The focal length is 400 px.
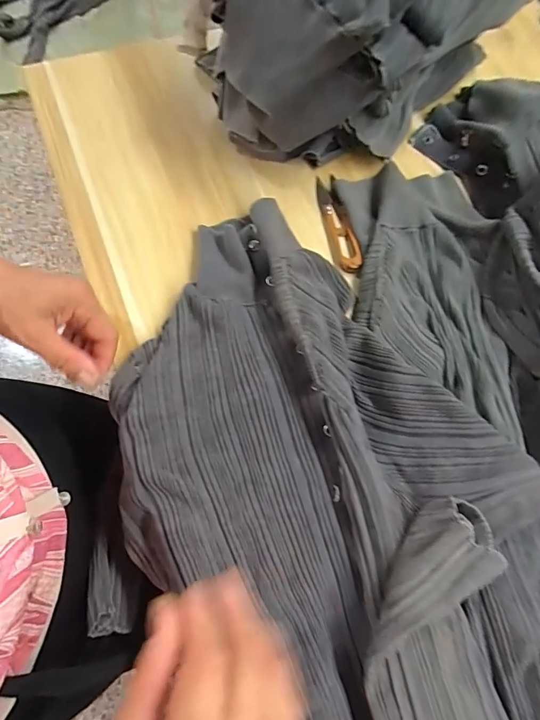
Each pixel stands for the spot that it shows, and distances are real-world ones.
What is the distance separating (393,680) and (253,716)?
5.37 inches

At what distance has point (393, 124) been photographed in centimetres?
41.9

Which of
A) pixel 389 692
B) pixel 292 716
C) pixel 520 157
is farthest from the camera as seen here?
pixel 520 157

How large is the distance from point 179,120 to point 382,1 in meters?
0.260

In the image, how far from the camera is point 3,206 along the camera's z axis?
3.954 ft

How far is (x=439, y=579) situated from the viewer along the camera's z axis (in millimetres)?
275

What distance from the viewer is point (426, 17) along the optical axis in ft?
1.069

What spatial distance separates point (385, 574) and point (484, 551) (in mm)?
71

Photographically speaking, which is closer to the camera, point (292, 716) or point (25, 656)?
point (292, 716)

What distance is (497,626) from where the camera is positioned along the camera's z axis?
0.930 ft

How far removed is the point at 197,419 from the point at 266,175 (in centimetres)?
28.3

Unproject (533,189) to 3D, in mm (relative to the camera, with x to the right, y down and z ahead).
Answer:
(259, -167, 390)

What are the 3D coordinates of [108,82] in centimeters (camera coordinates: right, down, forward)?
(-18.7, -32.1, 45.9)

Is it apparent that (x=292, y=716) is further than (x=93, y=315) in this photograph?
No

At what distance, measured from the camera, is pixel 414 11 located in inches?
12.45

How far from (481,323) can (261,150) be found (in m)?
0.284

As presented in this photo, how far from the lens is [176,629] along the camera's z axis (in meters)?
0.207

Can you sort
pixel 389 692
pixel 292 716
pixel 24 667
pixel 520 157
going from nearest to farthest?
1. pixel 292 716
2. pixel 389 692
3. pixel 24 667
4. pixel 520 157

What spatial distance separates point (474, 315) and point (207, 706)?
14.55 inches

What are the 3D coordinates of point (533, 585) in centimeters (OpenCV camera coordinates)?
(19.3, 16.5, 29.1)

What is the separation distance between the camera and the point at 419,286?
39.4cm

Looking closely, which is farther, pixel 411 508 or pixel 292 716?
pixel 411 508

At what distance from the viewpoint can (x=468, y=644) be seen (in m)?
0.279
